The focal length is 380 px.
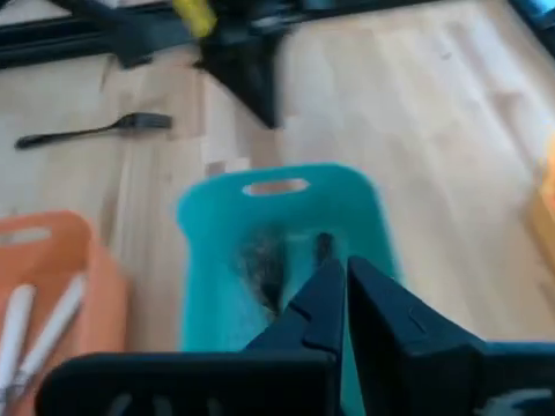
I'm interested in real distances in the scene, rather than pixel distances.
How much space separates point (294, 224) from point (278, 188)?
3.7 centimetres

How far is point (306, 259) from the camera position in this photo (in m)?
0.32

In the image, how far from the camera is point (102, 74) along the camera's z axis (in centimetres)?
50.1

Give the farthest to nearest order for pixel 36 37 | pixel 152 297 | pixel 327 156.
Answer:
pixel 36 37 > pixel 327 156 > pixel 152 297

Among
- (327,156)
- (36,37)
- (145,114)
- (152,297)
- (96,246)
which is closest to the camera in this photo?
(96,246)

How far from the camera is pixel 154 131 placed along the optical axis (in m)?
0.43

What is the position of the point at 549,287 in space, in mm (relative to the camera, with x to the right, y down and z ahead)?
(218, 64, 281)

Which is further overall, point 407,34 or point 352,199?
point 407,34

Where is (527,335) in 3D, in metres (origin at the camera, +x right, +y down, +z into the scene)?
(0.189, 0.096, 0.265)

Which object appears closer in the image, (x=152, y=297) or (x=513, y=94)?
(x=152, y=297)

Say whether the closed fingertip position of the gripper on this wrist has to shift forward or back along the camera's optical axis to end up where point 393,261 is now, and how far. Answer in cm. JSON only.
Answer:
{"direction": "forward", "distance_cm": 12.8}

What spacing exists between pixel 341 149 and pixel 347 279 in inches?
12.10

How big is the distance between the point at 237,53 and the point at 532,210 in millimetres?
269

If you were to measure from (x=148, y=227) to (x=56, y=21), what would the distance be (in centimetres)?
37.9

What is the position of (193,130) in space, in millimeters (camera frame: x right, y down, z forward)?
(-92, -87, 425)

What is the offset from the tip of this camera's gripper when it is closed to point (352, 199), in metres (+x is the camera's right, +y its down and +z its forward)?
(0.039, -0.025, 0.183)

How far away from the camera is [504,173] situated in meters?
0.34

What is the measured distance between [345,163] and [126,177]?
0.23 metres

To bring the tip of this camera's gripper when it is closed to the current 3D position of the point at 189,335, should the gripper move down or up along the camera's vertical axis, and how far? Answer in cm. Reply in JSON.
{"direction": "down", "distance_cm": 6.6}

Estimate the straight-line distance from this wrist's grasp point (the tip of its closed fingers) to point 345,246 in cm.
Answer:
21.6

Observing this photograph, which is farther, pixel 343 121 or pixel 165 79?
pixel 165 79

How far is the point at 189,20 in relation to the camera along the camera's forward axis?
270mm

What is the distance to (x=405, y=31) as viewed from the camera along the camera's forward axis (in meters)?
0.47

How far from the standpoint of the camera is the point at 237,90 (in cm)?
30.3

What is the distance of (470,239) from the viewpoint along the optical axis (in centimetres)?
31.2

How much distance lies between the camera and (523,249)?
0.987ft

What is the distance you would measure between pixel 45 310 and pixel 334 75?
37.6 cm
